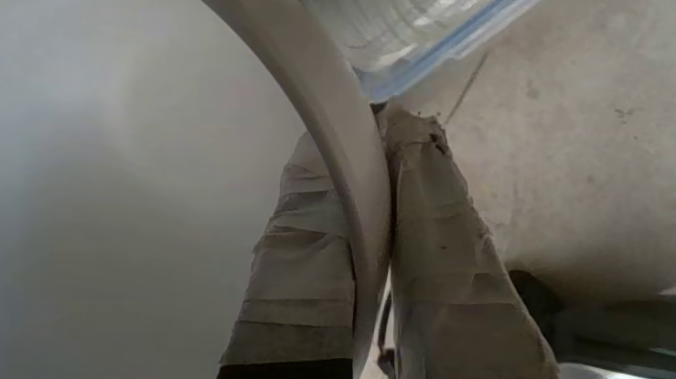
Could you figure out which of pixel 536,217 and pixel 641,92 is farther away?
Answer:
Pixel 536,217 is further.
Please tell me the depth of pixel 631,88 as seen from the camera.
Answer:
About 60.0 cm.
What is the direct line distance between pixel 632,118 and pixel 631,88?
Answer:
Roughly 3.2 cm in a straight line.
Compute the depth of pixel 570,184 in camera coordinates.
Answer:
Roughly 66.7 cm.
Find the distance between pixel 614,231 and the camera.
Answer:
Estimated at 66.8 cm.
How far does the camera sit from pixel 632,118?
Answer:
61.1 cm, roughly.
In the actual world, pixel 614,231 is how far from pixel 536,217?
Answer:
My estimate is 8.3 cm.
Based on this photo, what's the distance between pixel 599,182 and pixel 641,92?
Answer:
My estimate is 10.7 cm.
